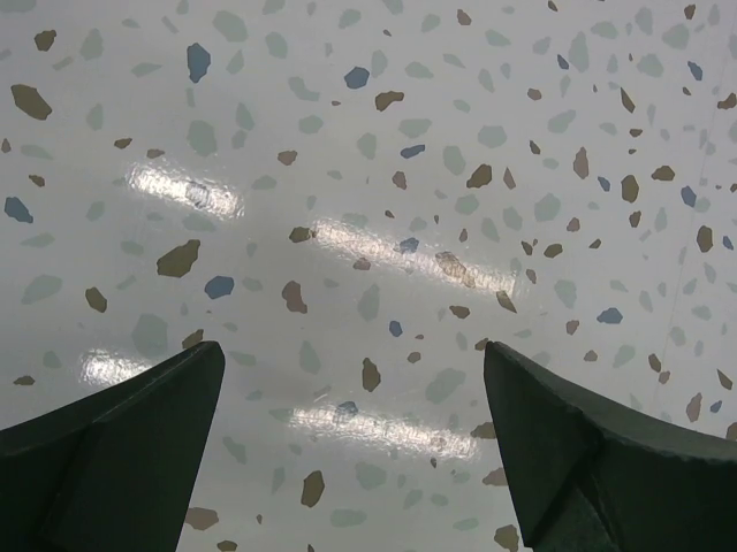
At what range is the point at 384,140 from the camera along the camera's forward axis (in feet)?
0.871

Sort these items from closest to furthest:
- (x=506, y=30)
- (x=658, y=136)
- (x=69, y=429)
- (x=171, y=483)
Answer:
(x=69, y=429)
(x=171, y=483)
(x=506, y=30)
(x=658, y=136)

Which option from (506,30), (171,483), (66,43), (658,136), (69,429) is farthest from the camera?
(658,136)

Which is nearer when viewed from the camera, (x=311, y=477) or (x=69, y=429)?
(x=69, y=429)

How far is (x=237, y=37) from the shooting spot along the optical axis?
9.79 inches

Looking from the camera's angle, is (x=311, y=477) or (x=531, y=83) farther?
(x=531, y=83)

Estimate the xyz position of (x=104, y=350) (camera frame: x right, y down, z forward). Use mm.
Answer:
(-140, 36, 230)

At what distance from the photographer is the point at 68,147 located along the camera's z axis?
0.749 feet

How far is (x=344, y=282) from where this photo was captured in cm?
25.8

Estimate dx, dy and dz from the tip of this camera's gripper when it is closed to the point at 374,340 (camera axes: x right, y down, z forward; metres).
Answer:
(0.008, 0.011, 0.113)

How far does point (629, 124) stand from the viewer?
0.304 m

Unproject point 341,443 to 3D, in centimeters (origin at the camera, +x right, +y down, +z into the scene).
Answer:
(-2.0, 9.3, 25.5)

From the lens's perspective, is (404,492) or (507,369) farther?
(404,492)

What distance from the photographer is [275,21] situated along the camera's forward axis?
0.253 metres

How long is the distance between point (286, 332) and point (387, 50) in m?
0.178

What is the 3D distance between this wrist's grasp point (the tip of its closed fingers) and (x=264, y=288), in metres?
0.115

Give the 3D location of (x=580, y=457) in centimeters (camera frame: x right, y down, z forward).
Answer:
(3.7, 3.2, 8.1)

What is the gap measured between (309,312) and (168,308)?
74 millimetres

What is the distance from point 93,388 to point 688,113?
16.35 inches

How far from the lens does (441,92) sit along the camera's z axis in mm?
274

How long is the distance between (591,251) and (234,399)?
0.789ft

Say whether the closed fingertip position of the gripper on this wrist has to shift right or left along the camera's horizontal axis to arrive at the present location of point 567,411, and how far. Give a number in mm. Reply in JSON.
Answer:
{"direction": "right", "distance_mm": 46}

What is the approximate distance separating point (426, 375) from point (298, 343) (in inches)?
3.08

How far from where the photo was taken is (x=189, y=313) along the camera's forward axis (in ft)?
0.785

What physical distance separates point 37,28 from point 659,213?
0.386 metres

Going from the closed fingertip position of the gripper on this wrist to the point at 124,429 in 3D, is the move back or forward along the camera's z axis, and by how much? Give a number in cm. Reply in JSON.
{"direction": "back", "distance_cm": 5.8}

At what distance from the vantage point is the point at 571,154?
294 millimetres
